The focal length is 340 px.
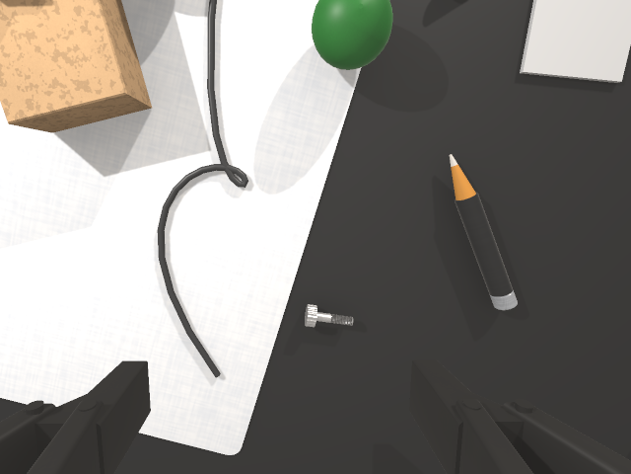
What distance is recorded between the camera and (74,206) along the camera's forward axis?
0.207 meters

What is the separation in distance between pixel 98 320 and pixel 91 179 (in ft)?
0.312

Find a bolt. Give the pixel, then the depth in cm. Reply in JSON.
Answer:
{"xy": [323, 317], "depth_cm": 22.8}

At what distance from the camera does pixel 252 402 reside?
0.242m

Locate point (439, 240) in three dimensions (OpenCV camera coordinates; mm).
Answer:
(81, 2, 238)

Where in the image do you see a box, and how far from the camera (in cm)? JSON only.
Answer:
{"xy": [60, 60], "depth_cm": 16.0}

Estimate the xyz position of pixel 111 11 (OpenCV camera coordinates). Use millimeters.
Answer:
(-108, -119, 171)

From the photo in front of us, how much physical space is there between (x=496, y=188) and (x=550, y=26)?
9.8cm

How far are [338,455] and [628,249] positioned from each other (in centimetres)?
24.7

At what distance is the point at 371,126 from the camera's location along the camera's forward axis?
22.1 centimetres

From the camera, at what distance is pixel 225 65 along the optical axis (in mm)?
203

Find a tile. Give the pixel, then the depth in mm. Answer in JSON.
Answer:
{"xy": [580, 39], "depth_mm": 223}

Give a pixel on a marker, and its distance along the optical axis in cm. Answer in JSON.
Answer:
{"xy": [482, 240], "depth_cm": 22.7}

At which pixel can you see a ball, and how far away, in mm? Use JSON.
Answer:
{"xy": [351, 31], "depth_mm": 171}

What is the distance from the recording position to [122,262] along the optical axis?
8.50 inches

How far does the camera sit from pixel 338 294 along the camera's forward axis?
23.7 cm

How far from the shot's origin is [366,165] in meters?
0.224

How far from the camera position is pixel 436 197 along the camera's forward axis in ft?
0.764

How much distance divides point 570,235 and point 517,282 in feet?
0.150
